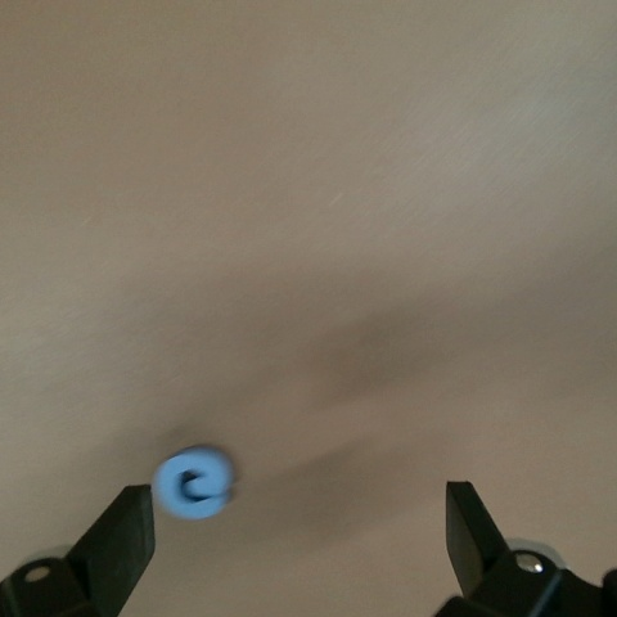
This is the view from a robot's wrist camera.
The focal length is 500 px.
Right now, the blue C-like letter is 8.0 cm from the gripper tips.
